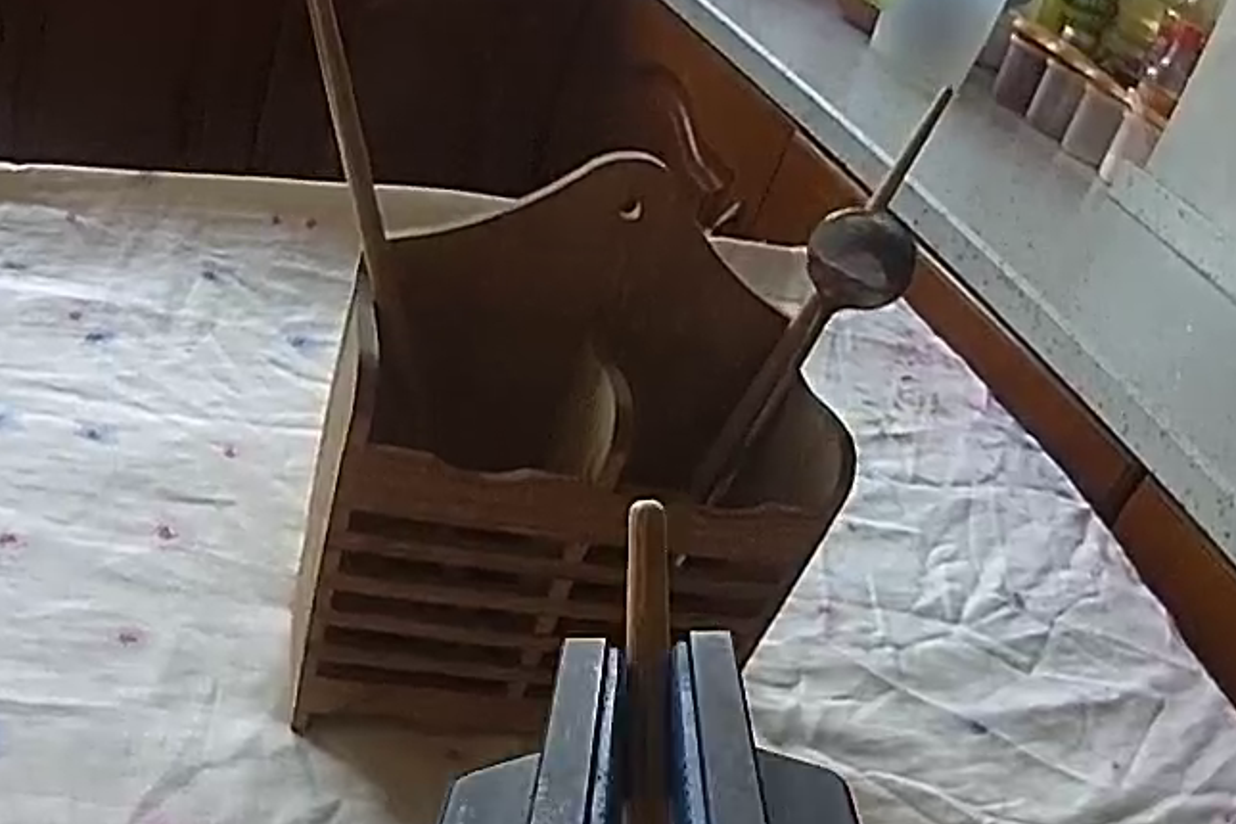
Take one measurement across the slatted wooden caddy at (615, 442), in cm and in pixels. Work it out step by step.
Actual size: about 15.4 cm
Opposite edges: (322, 438), (850, 447)
Size in the image = sqrt((850 - 322)^2 + (447 - 438)^2) = 528 px
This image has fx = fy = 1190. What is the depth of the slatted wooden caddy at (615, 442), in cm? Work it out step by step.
Depth = focal length * actual size / size in the image = 1190 * 15.4 / 528 = 34.7 cm
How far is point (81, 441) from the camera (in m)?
0.423
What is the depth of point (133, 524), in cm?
40.2
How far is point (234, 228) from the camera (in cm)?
56.3
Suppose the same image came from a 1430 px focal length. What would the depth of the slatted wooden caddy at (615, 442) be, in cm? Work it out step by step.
Depth = focal length * actual size / size in the image = 1430 * 15.4 / 528 = 41.7 cm
